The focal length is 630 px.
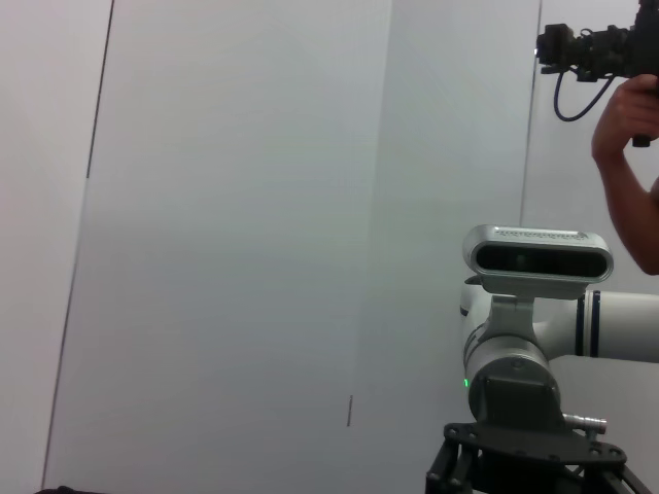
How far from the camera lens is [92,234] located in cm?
74.9

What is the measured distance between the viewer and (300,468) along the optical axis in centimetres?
75.5

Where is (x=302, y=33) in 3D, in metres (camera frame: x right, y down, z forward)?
(-0.025, -0.269, 0.781)

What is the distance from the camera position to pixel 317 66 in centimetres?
78.0

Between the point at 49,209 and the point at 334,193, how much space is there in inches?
12.78

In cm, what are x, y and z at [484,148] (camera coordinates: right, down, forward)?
(29.3, -18.4, 114.2)

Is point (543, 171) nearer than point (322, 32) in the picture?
No

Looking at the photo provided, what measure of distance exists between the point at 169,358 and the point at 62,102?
0.315 m

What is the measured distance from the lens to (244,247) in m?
0.764

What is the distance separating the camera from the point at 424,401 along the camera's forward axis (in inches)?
38.45

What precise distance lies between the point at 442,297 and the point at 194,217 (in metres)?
0.435

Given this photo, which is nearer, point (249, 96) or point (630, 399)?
point (249, 96)

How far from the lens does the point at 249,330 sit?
759 millimetres

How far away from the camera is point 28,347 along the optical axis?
0.687m

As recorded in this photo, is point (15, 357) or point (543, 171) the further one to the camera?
point (543, 171)

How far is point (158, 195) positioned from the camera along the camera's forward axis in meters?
0.759

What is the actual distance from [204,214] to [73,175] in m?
0.153

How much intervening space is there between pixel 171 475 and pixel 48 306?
242mm

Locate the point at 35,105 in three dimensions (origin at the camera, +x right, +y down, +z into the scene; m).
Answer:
(-0.296, -0.149, 0.654)

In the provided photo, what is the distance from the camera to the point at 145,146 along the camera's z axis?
29.95 inches

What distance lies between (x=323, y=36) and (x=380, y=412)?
0.555 metres
